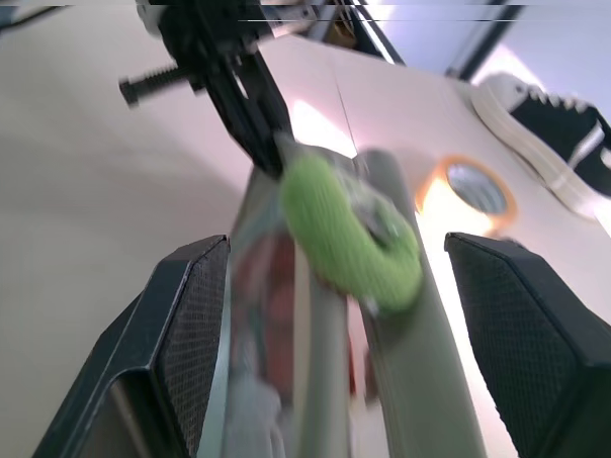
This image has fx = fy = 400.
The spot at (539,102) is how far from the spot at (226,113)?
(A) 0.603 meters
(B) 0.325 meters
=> A
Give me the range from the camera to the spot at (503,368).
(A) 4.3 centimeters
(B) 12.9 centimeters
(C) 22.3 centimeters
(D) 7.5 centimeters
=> D
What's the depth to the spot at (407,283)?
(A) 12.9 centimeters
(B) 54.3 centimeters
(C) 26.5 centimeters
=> A
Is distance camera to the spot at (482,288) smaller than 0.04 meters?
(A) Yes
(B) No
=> B
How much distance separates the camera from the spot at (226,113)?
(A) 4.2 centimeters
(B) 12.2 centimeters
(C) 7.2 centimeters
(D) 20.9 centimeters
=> D
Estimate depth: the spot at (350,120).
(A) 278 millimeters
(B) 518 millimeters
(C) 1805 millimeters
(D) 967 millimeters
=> B
